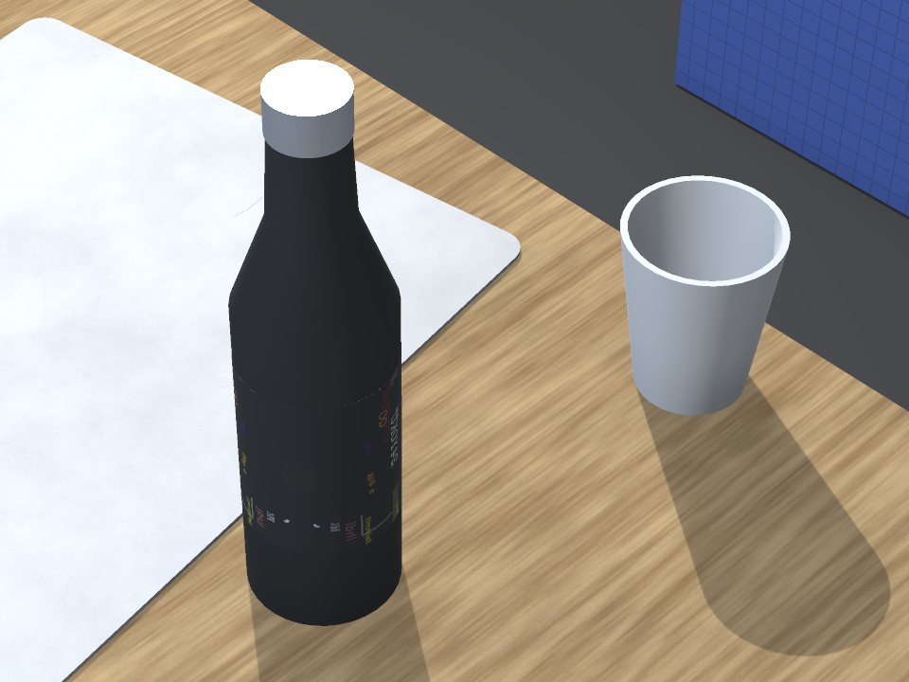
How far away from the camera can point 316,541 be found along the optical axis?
888mm

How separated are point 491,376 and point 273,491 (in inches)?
6.69

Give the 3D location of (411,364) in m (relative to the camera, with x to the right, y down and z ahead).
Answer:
(-0.018, 0.010, 1.025)

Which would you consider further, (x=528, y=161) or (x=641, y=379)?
(x=528, y=161)

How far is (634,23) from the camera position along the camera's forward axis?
99.64 inches

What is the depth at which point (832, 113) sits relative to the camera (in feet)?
7.573

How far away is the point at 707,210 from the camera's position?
3.273 ft

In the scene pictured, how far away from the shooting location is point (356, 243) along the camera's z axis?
0.818 meters

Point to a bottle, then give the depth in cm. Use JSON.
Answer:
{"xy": [316, 367], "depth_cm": 82.8}

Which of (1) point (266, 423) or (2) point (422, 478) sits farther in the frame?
(2) point (422, 478)

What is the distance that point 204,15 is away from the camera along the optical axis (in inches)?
47.43

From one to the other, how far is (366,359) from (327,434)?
0.034 meters

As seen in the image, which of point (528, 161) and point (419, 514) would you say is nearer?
point (419, 514)

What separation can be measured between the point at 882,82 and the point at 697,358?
1322 mm

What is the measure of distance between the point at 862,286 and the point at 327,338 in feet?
4.836

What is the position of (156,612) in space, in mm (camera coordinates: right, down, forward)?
(-113, 103, 924)

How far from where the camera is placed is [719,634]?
36.21 inches

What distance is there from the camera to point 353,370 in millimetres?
834
